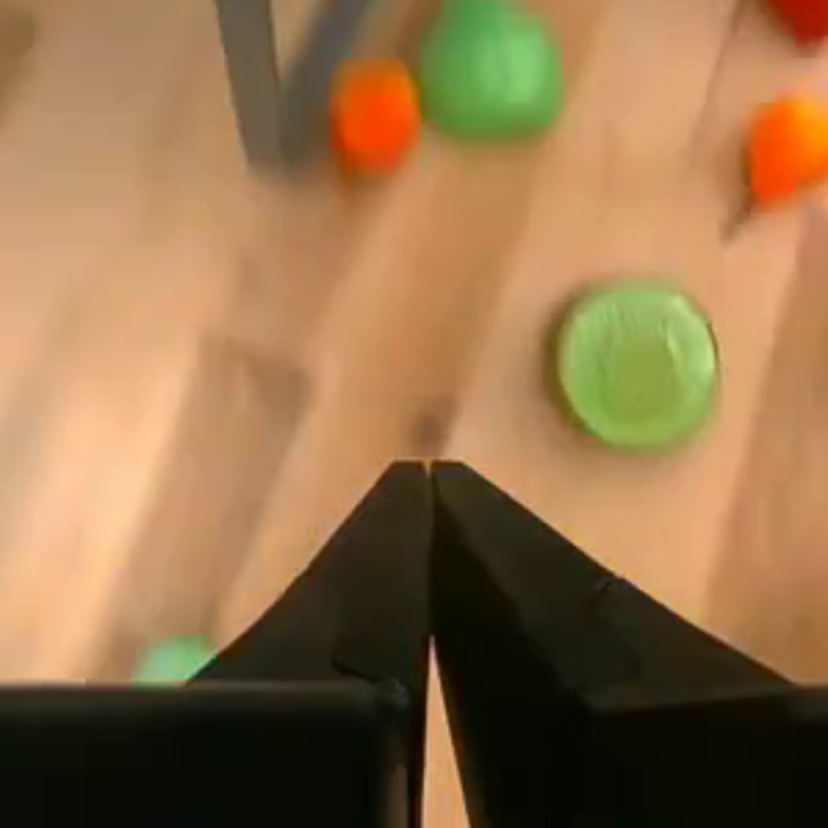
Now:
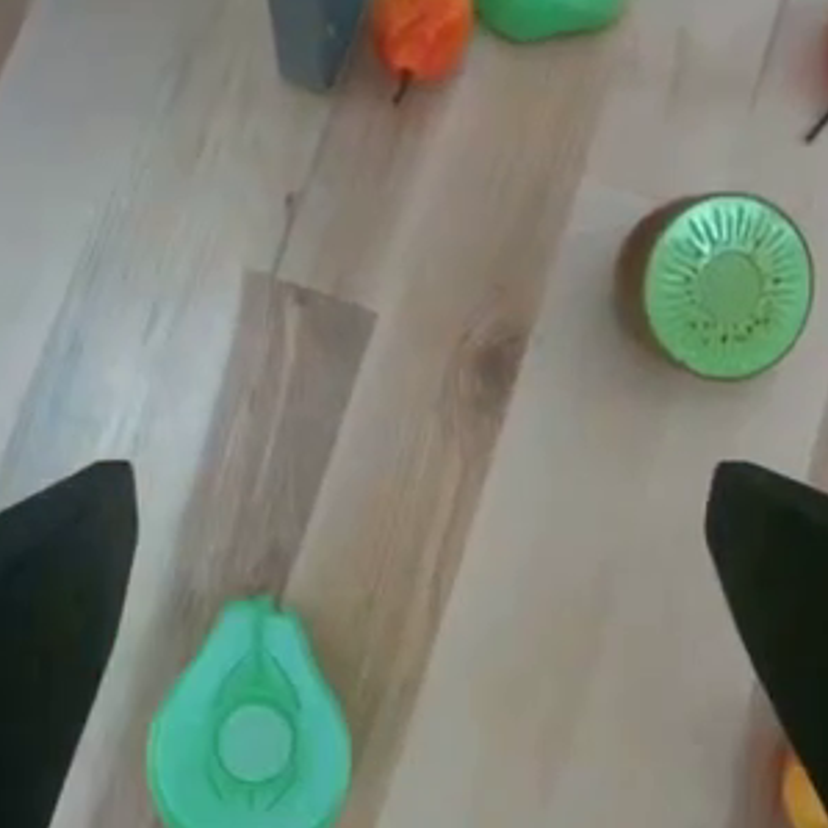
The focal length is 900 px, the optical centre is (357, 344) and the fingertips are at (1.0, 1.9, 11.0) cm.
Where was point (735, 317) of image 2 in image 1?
[645, 394]
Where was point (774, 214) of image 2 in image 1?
[686, 304]
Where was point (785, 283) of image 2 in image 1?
[692, 367]
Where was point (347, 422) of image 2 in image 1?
[284, 477]
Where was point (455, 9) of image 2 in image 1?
[404, 112]
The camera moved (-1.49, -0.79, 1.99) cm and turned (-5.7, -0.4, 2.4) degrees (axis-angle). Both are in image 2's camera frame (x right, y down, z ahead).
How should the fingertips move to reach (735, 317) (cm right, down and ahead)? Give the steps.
In image 1: (645, 394)
Lens distortion: small
Corrected for the turn = (645, 394) rotated by (5.7, 0.4, -2.4) degrees = (652, 292)
Shift in x = 652 − 735 = -83 px
Pixels from centre = 652 − 357 = 295 px
Depth = (focal length × move right − pixels from centre × move ahead) ÷ shift = (900 × (-1.49) − 295 × 1.99) ÷ (-83) = (-1341 − 587.05) ÷ (-83) = -1928.05 ÷ (-83) = 23.2 cm
Right of the camera = (x − centre x) × depth ÷ focal length = (735 − 357) × 23.2 ÷ 900 = 9.7 cm
Down from the camera = (y − centre y) × depth ÷ focal length = (317 − 344) × 23.2 ÷ 900 = -0.7 cm
From the fingertips = (right, down, depth) − fingertips = (9.7, -0.7, 23.2) − (1.0, 1.9, 11.0) = (8.7, -2.6, 12.2) cm
Between the fingers? no
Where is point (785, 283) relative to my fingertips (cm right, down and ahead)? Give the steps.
In image 1: (692, 367)
Lens distortion: small
Corrected for the turn = (692, 367) rotated by (5.7, 0.4, -2.4) degrees = (699, 263)
Shift in x = 699 − 785 = -86 px
Pixels from centre = 699 − 357 = 342 px
Depth = (focal length × move right − pixels from centre × move ahead) ÷ shift = (900 × (-1.49) − 342 × 1.99) ÷ (-86) = (-1341 − 680.58) ÷ (-86) = -2021.58 ÷ (-86) = 23.5 cm
Right of the camera = (x − centre x) × depth ÷ focal length = (785 − 357) × 23.5 ÷ 900 = 11.2 cm
Down from the camera = (y − centre y) × depth ÷ focal length = (283 − 344) × 23.5 ÷ 900 = -1.6 cm
From the fingertips = (right, down, depth) − fingertips = (11.2, -1.6, 23.5) − (1.0, 1.9, 11.0) = (10.2, -3.5, 12.5) cm
Between the fingers? no
